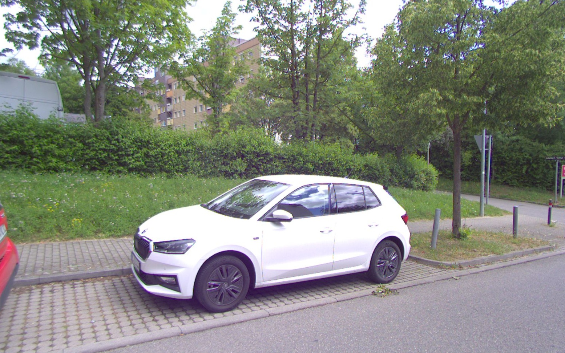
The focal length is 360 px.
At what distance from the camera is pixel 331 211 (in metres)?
4.72

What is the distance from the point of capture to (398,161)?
17683 mm

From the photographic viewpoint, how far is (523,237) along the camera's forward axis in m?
8.87

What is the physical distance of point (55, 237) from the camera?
238 inches

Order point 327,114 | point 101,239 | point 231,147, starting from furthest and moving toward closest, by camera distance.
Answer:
point 327,114, point 231,147, point 101,239

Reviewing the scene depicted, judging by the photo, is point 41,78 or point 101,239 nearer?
point 101,239

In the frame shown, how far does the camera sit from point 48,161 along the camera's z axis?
338 inches

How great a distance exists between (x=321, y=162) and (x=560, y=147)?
18.6 meters

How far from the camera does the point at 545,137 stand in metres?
25.3

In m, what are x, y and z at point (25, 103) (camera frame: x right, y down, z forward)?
(-7.06, -1.92, 9.49)

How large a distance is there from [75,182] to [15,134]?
194 cm

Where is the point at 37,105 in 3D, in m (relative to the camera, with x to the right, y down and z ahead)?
(-6.82, -1.91, 9.67)

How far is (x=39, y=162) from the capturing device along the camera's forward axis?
8.55 metres

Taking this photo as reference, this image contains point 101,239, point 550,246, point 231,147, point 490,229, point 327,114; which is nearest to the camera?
point 101,239

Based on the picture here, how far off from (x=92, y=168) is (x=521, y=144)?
2614 centimetres

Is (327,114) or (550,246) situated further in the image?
(327,114)

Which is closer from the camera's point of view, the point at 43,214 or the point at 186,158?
the point at 43,214

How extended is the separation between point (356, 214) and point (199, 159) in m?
7.45

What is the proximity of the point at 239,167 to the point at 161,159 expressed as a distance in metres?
2.58

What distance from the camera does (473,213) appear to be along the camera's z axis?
13.8 m

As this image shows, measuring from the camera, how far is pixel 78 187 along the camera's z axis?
7.83 m

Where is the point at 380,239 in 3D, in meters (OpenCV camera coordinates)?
(1.41, 0.87, 5.21)

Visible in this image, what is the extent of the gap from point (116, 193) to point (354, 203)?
18.2ft
